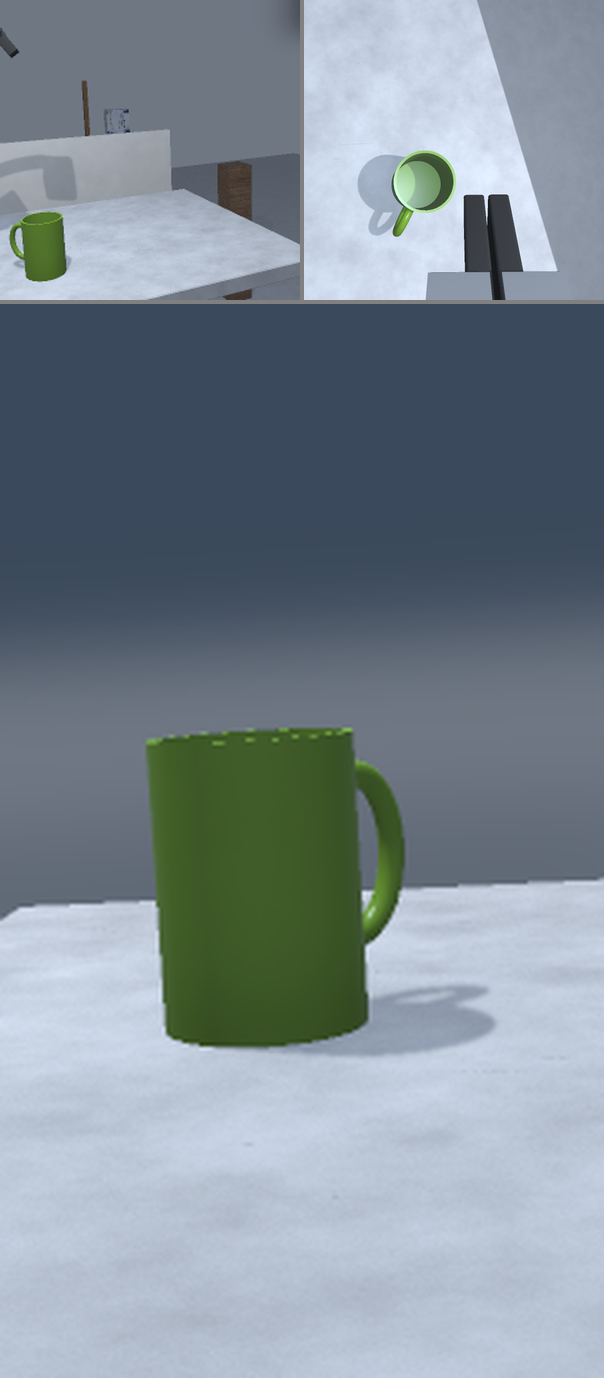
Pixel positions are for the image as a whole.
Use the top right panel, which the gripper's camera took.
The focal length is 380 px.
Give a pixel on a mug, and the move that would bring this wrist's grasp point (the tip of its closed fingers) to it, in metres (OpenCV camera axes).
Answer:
(422, 185), offset (-0.057, 0.025, 0.375)

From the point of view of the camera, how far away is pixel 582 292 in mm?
1443

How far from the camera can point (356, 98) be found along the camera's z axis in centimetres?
52.7

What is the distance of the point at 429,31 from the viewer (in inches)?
22.01

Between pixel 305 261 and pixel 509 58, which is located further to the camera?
pixel 509 58

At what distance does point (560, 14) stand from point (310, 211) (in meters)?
1.41

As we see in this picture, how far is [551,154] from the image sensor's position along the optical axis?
1.49 m

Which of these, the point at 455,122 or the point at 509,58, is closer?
the point at 455,122

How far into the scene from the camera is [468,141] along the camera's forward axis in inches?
21.64

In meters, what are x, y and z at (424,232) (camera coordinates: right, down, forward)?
(-0.040, 0.115, 0.522)

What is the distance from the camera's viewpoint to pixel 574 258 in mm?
1454

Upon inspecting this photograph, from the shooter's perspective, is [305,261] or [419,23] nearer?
[305,261]

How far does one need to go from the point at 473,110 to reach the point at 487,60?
8.2 cm

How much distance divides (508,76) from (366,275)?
114.6cm

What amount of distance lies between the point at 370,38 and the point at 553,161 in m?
1.09

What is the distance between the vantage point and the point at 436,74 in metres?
0.55

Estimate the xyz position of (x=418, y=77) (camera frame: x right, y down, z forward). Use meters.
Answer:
(-0.051, -0.105, 0.547)

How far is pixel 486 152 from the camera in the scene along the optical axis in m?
0.55
